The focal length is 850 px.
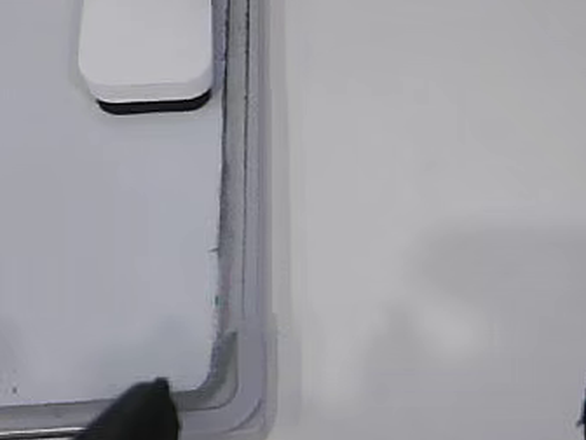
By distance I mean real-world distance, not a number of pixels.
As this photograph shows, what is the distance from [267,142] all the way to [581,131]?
153 millimetres

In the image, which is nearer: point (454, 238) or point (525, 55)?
point (454, 238)

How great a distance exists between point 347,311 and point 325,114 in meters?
0.114

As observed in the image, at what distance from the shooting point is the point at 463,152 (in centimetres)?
40.6

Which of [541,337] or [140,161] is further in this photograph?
[140,161]

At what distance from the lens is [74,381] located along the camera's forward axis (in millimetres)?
337

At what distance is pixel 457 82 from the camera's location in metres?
0.435

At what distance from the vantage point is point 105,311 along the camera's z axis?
356 mm

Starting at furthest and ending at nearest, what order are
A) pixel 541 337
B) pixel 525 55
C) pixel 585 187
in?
pixel 525 55
pixel 585 187
pixel 541 337

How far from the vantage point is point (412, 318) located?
35.2 centimetres

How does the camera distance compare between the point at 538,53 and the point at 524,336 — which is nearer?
the point at 524,336

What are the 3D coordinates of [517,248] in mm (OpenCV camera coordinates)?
(99, 13, 369)

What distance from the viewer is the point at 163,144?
1.355 ft

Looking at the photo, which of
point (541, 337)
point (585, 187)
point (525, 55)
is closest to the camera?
point (541, 337)

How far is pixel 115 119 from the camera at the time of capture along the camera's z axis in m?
0.423

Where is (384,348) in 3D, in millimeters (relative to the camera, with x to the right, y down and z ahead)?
(37, 52, 345)

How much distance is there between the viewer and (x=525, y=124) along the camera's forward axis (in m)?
0.414

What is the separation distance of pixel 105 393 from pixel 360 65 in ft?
0.699

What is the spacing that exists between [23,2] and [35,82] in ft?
0.211

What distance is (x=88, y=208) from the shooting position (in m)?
0.391

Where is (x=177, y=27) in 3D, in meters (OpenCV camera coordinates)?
(-0.056, -0.094, 0.433)

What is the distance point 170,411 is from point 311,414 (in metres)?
0.220

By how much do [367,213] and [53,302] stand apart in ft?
0.452
